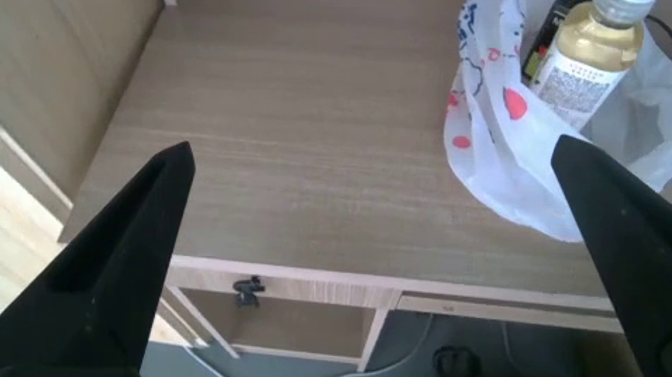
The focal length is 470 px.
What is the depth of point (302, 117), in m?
0.481
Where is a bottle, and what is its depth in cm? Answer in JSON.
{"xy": [596, 47], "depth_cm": 35.4}
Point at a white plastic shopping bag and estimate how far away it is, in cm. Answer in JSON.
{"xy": [505, 128], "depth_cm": 39.4}
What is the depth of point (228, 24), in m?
0.557
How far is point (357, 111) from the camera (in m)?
0.487
